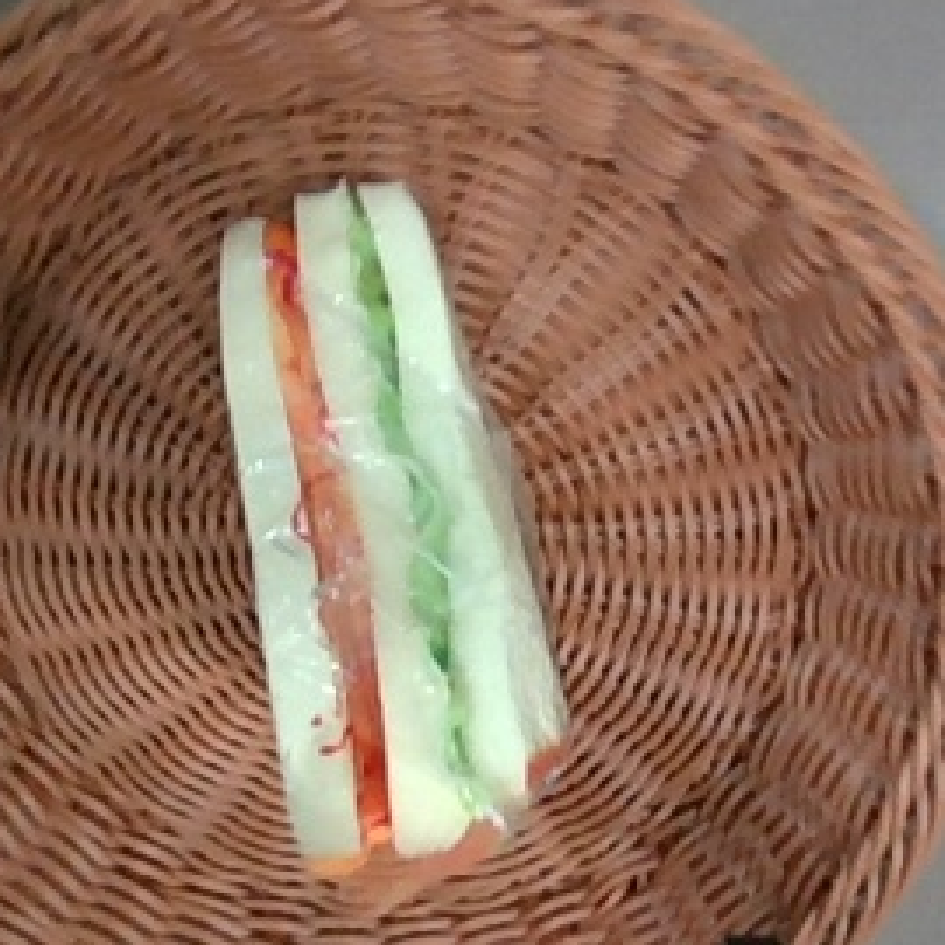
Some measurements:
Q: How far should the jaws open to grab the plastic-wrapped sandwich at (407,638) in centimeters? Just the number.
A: 5.5
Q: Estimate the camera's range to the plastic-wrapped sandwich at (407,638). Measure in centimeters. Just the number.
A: 25.2
